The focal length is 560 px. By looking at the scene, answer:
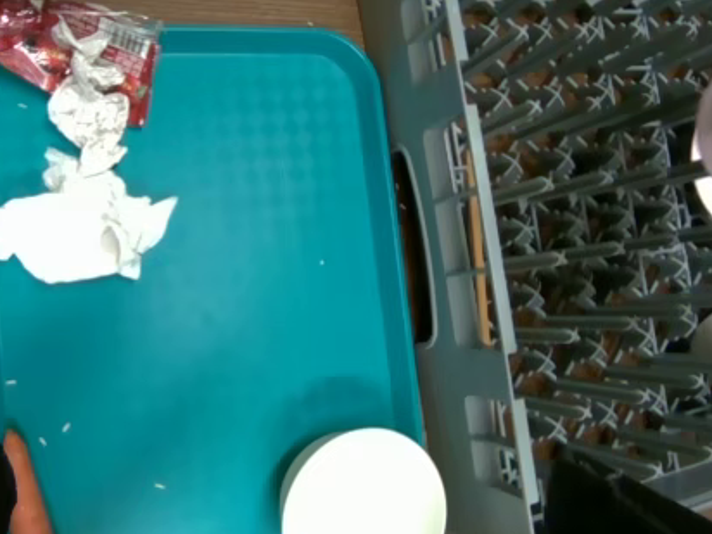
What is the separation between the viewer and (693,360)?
0.498 m

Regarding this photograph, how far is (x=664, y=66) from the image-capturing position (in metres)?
0.528

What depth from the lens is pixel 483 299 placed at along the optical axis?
0.387m

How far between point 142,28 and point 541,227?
35.1cm

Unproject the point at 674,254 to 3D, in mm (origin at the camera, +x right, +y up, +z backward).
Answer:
(278, 10, -532)

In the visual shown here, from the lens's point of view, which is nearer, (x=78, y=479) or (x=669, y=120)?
(x=78, y=479)

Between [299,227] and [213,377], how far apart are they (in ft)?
0.417

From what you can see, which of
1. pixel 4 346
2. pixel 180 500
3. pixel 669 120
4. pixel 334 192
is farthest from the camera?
pixel 669 120

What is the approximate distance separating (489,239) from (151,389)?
9.63 inches

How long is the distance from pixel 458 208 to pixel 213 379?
0.207 m

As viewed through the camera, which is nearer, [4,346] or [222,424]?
[4,346]

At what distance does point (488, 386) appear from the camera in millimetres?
386

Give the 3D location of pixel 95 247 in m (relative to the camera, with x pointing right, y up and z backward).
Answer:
(-0.164, 0.012, -0.336)

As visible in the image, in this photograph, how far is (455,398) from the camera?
418 mm

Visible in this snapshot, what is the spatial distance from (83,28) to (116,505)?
30.6 cm

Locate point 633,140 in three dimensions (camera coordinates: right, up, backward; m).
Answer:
(0.243, 0.112, -0.533)

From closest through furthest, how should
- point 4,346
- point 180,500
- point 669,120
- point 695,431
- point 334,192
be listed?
point 4,346, point 180,500, point 334,192, point 695,431, point 669,120

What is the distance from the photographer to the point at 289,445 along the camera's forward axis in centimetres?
40.3

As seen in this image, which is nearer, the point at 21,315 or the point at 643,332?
the point at 21,315

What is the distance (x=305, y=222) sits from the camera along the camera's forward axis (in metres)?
0.423

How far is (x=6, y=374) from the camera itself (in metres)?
0.333

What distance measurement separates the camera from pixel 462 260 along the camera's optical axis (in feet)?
1.304

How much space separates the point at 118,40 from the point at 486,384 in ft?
1.081
